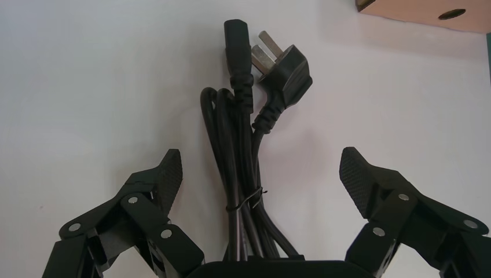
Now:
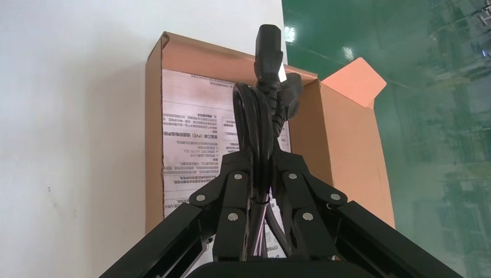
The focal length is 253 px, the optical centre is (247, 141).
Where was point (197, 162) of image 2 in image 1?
out of view
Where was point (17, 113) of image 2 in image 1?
out of view
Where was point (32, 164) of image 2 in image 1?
out of view
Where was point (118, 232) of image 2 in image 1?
out of view
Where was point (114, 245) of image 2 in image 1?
out of view
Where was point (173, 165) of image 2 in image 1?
out of view
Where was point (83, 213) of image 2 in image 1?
out of view
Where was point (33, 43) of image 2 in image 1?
out of view
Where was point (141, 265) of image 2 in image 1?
on the gripper
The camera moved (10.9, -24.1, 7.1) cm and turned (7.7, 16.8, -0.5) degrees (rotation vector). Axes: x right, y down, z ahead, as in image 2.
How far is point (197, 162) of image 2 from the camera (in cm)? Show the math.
Same point in image 1: out of view, so can't triangulate
Depth ~ 24.3 cm
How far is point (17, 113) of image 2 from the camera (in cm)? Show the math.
Same point in image 1: out of view, so can't triangulate
Depth ~ 16.6 cm
